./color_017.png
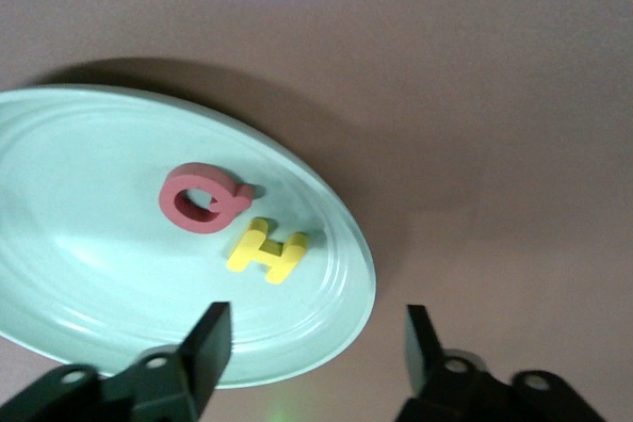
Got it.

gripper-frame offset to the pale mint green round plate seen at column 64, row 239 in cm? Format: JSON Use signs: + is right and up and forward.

{"right_cm": -12.7, "up_cm": 2.9, "forward_cm": 3.8}

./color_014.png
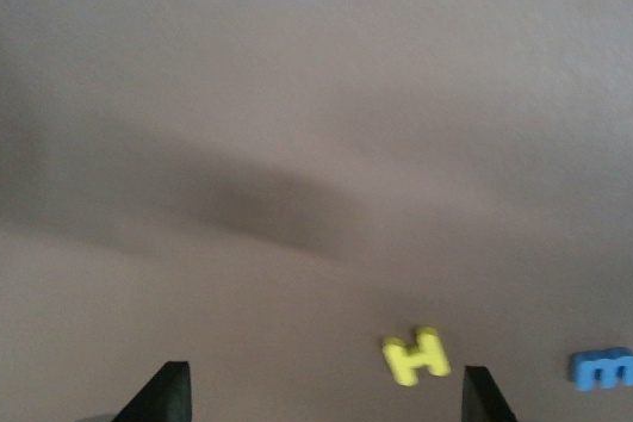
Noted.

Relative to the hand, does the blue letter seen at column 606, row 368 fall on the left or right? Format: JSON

{"value": "right"}

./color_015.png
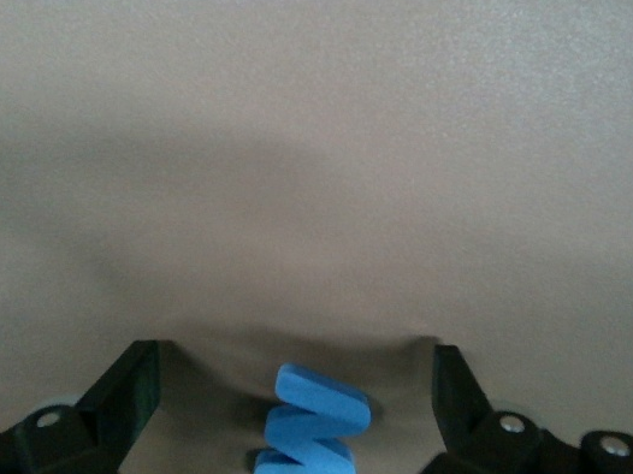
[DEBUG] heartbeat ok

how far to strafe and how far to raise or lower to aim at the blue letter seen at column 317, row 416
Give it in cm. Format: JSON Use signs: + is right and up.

{"right_cm": 0.8, "up_cm": 0.0}

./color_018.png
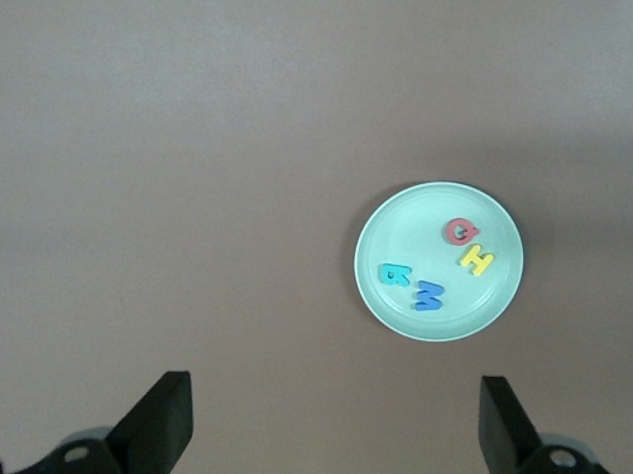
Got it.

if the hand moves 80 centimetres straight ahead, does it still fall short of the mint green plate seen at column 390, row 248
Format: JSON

{"value": false}

